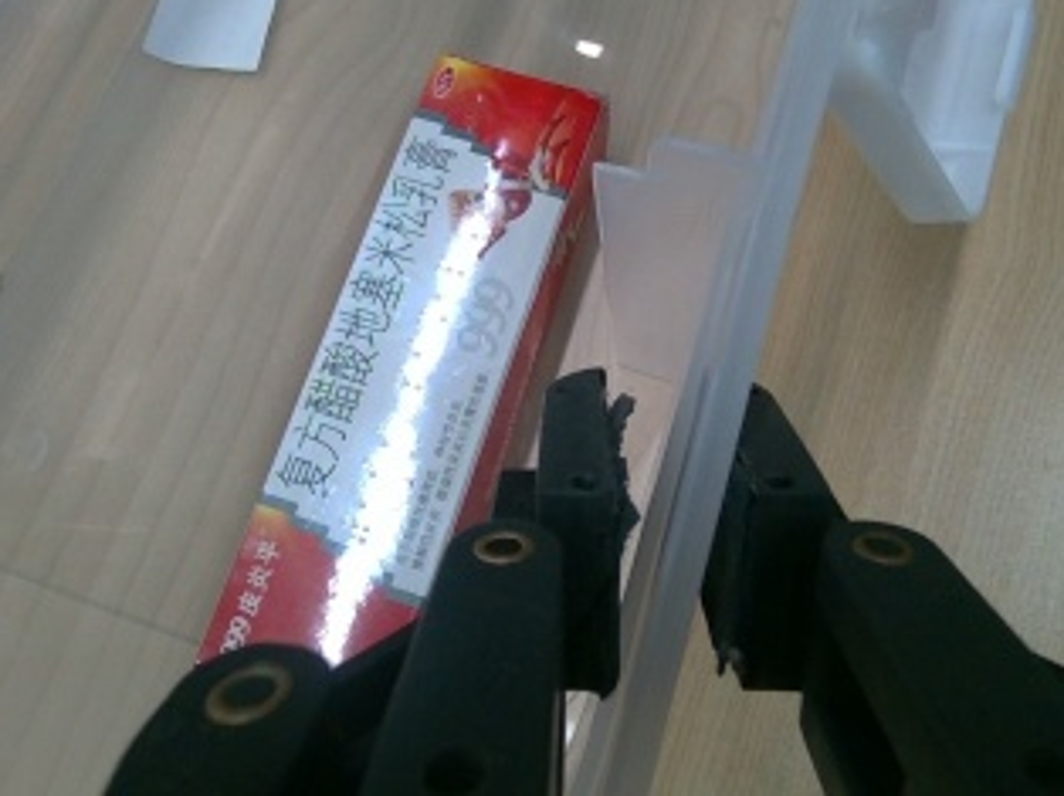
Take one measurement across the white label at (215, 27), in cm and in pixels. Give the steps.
Physical size ≈ 3.4 cm
Edge pixels: (150, 27), (269, 27)
Size in the image = 269 − 150 = 119 px
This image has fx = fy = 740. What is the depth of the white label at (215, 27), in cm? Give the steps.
Depth = focal length × physical size ÷ size in the image = 740 × 3.4 ÷ 119 = 21.1 cm
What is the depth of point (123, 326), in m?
0.183
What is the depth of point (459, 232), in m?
0.154
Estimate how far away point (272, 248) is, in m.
0.185
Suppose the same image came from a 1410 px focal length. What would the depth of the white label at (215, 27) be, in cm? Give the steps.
Depth = focal length × physical size ÷ size in the image = 1410 × 3.4 ÷ 119 = 40.3 cm
